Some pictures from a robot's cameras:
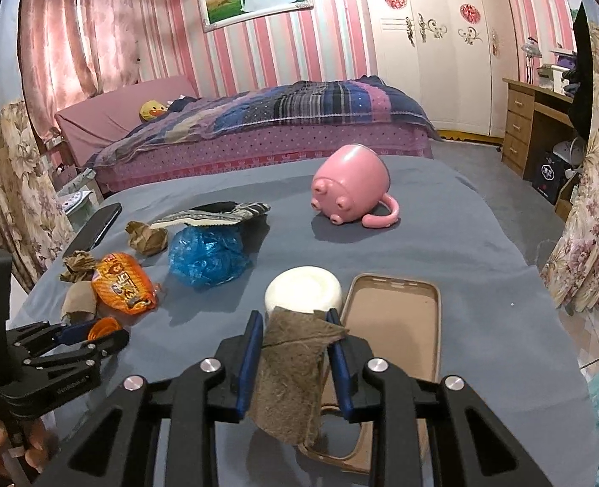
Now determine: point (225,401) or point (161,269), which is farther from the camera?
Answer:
Point (161,269)
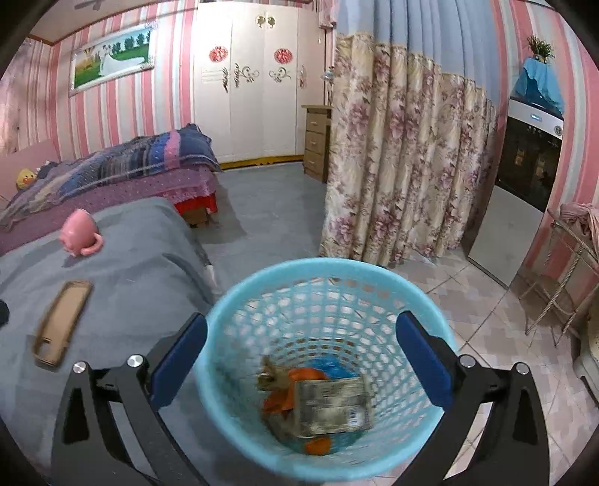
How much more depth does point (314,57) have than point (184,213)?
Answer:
About 910 mm
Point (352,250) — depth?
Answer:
About 904 mm
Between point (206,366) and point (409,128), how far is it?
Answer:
About 846 mm
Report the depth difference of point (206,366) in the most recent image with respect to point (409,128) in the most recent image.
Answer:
About -501 mm
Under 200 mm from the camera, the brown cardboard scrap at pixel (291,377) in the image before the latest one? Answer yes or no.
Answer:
Yes
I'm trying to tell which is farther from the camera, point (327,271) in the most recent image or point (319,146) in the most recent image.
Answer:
Point (319,146) in the most recent image
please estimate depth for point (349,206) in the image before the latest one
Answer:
About 260 mm
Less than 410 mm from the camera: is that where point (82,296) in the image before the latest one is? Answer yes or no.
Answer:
Yes
